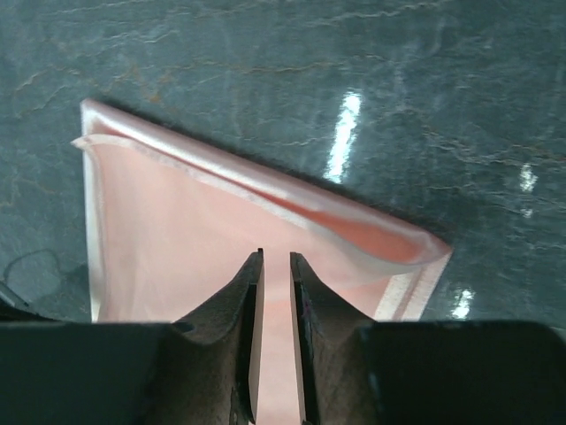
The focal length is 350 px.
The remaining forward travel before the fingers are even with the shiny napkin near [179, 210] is 0.07 m.
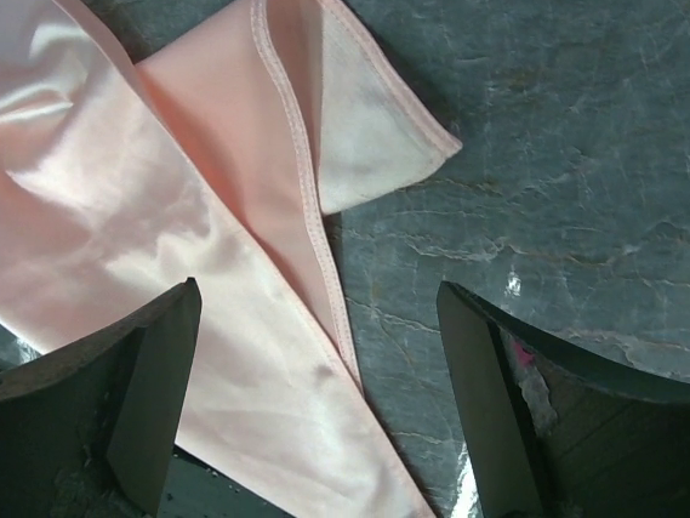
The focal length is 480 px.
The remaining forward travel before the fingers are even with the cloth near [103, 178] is 0.11 m.
